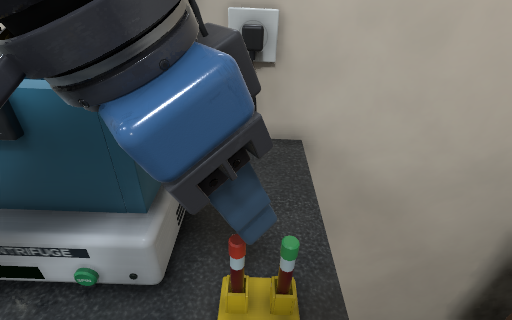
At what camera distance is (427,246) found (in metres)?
0.761

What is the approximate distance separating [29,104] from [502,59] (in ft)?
2.259

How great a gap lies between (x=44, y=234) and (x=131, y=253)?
0.260 feet

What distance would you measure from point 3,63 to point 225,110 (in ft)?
0.230

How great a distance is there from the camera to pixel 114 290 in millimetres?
287

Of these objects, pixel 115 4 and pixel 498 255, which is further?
pixel 498 255

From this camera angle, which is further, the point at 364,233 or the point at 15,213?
the point at 364,233

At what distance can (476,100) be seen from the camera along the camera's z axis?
1.738 feet

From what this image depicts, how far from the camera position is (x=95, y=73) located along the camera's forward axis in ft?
0.290

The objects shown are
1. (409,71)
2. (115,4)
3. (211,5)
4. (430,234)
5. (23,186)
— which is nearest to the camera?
(115,4)

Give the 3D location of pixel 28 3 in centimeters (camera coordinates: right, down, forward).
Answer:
(-6.0, -4.1, 7.2)

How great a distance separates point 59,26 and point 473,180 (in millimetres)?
796

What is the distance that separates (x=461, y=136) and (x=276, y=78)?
41.1 centimetres

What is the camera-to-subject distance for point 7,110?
206 mm

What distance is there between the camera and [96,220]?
0.860ft

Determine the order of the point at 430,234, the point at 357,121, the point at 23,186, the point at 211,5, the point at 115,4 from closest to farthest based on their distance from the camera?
the point at 115,4 → the point at 23,186 → the point at 211,5 → the point at 357,121 → the point at 430,234

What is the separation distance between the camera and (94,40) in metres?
0.079

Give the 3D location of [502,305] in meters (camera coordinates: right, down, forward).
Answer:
(0.827, 0.488, 0.916)

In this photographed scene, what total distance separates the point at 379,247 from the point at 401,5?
0.602 metres

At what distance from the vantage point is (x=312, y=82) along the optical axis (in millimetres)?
515

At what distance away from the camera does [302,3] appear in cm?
44.4

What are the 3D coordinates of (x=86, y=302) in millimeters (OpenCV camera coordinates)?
(-171, 144, 276)
